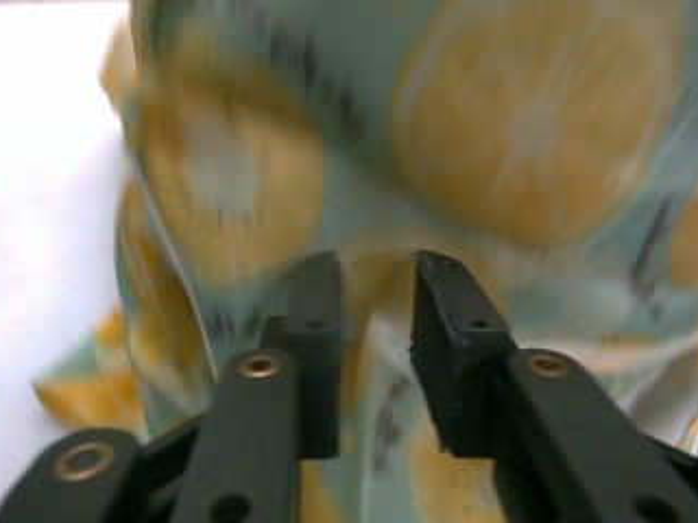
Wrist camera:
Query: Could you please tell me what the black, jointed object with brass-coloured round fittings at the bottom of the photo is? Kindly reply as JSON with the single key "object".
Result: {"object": "robot gripper"}
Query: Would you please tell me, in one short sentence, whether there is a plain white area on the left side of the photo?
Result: Yes, there is a plain white area on the left.
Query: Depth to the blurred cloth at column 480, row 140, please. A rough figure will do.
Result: 0.11 meters.
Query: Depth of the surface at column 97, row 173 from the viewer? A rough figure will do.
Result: 0.21 meters.
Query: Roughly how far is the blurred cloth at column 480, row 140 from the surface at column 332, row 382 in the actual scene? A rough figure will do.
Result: 0.07 meters.
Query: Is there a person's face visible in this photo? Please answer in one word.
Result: No
